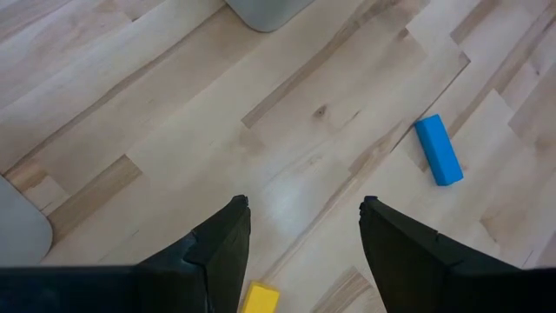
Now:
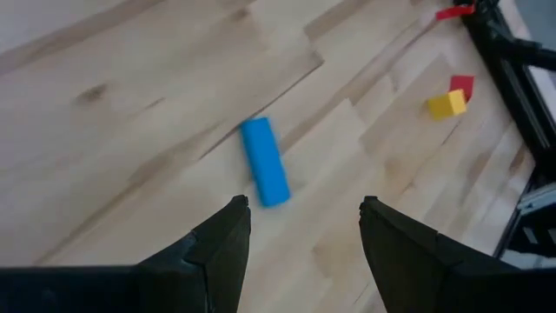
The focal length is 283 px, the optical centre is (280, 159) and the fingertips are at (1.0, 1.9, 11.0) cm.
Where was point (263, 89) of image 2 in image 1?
[427, 91]
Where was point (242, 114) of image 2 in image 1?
[415, 113]
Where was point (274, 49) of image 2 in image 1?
[430, 58]
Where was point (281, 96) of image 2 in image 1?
[441, 94]
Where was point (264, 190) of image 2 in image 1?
[441, 173]
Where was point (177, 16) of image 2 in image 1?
[360, 47]
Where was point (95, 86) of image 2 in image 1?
[319, 107]
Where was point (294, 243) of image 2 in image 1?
[466, 214]
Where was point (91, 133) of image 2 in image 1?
[322, 140]
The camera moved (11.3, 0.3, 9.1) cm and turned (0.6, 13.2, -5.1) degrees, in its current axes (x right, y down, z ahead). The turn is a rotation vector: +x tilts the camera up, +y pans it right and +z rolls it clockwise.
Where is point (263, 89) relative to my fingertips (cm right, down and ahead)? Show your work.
Match in image 1: (427, 91)
Lens distortion: small
Corrected for the turn = (427, 91) rotated by (-0.6, -13.2, 5.1) degrees = (356, 109)
Shift in x = 356 − 263 = 93 px
Pixels from centre = 356 − 280 = 76 px
Depth = (focal length × move right − pixels from centre × move ahead) ÷ shift = (283 × 11.3 − 76 × 9.1) ÷ 93 = (3197.9 − 691.6) ÷ 93 = 2506.3 ÷ 93 = 26.9 cm
Right of the camera = (x − centre x) × depth ÷ focal length = (263 − 280) × 26.9 ÷ 283 = -1.6 cm
Down from the camera = (y − centre y) × depth ÷ focal length = (89 − 159) × 26.9 ÷ 283 = -6.7 cm
From the fingertips = (right, down, depth) − fingertips = (-1.6, -6.7, 26.9) − (1.0, 1.9, 11.0) = (-2.6, -8.6, 15.9) cm
If I closed now, would that point be between the fingertips? no
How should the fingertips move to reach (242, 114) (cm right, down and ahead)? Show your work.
Match in image 1: (415, 113)
Lens distortion: small
Corrected for the turn = (415, 113) rotated by (-0.6, -13.2, 5.1) degrees = (345, 128)
Shift in x = 345 − 242 = 103 px
Pixels from centre = 345 − 280 = 65 px
Depth = (focal length × move right − pixels from centre × move ahead) ÷ shift = (283 × 11.3 − 65 × 9.1) ÷ 103 = (3197.9 − 591.5) ÷ 103 = 2606.4 ÷ 103 = 25.3 cm
Right of the camera = (x − centre x) × depth ÷ focal length = (242 − 280) × 25.3 ÷ 283 = -3.4 cm
Down from the camera = (y − centre y) × depth ÷ focal length = (114 − 159) × 25.3 ÷ 283 = -4.0 cm
From the fingertips = (right, down, depth) − fingertips = (-3.4, -4.0, 25.3) − (1.0, 1.9, 11.0) = (-4.4, -5.9, 14.3) cm
If I closed now, would that point be between the fingertips? no
